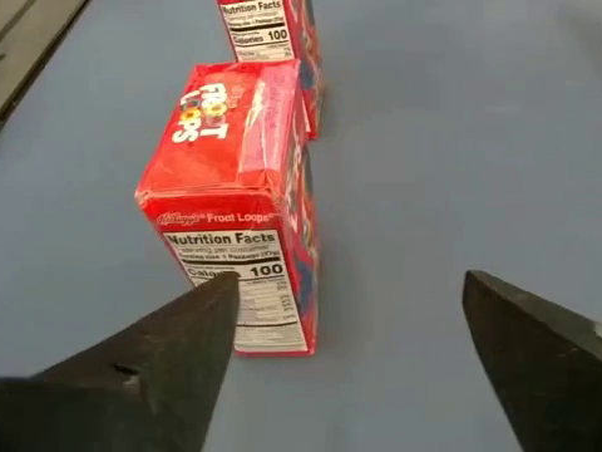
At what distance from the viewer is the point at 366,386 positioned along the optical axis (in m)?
0.197

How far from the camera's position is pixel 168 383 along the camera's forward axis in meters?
0.067

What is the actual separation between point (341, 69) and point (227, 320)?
0.312 m

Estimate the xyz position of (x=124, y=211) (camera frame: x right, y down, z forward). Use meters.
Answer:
(-0.124, -0.010, 0.293)

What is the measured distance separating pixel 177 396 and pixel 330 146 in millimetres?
251

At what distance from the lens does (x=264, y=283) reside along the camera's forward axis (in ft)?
0.488

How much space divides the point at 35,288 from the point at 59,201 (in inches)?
2.88

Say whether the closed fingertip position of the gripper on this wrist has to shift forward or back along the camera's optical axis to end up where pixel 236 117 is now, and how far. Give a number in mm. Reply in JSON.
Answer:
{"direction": "forward", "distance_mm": 25}

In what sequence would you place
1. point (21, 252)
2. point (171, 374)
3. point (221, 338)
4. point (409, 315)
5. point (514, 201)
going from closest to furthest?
point (171, 374)
point (221, 338)
point (409, 315)
point (514, 201)
point (21, 252)

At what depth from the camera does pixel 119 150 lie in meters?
0.335

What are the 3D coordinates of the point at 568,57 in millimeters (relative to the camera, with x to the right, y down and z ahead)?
(218, -138, 321)

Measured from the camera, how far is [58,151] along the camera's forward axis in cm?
34.7

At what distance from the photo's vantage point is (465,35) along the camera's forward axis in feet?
1.190

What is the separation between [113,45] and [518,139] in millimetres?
413

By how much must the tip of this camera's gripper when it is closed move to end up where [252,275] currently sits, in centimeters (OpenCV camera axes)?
(-3.2, -0.1, 3.6)

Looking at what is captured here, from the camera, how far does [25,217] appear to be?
30.6cm

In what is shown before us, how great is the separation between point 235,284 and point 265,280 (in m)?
0.044

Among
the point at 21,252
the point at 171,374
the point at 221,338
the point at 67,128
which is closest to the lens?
the point at 171,374

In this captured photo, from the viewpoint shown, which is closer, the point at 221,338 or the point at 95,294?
the point at 221,338

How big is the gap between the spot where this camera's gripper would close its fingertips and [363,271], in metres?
0.127

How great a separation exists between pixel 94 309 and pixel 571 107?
0.349 meters

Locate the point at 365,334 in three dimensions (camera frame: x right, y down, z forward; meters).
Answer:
(0.034, 0.057, 0.212)

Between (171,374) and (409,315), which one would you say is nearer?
(171,374)

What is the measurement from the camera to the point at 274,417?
0.197m

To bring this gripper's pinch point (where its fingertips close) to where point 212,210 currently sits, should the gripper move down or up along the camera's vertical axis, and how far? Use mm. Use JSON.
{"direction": "up", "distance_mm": 23}

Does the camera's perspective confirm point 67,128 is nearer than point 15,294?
No

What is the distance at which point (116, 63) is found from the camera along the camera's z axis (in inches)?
16.55
